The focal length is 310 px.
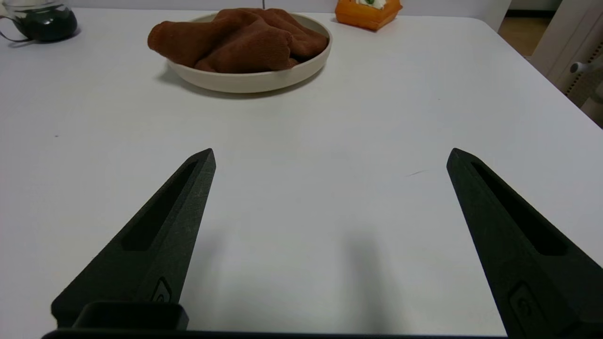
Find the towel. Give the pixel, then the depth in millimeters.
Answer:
[240, 40], 312 millimeters

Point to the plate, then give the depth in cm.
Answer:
[249,81], 33.2 cm

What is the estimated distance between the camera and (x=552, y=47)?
115.8cm

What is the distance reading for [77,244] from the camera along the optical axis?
20.0 centimetres

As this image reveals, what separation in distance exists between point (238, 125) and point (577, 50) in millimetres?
1249

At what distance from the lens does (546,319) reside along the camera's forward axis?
2.80 inches

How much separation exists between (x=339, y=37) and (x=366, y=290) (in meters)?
0.43

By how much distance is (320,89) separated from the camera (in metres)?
0.37

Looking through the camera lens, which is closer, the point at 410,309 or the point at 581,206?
the point at 410,309

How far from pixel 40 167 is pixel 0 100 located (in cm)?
16.2

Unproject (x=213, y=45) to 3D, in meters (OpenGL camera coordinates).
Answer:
(-0.098, 0.139, -0.332)

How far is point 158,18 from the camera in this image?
0.58 m

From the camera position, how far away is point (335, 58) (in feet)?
1.44

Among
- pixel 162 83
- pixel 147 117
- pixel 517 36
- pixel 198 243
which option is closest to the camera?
pixel 198 243

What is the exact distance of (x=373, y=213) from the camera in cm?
22.5

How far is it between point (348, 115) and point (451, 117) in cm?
11.1

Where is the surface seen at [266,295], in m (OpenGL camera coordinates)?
(-0.021, -0.070, -0.176)

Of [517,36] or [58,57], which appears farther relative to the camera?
[517,36]

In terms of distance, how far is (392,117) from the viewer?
32.7 cm
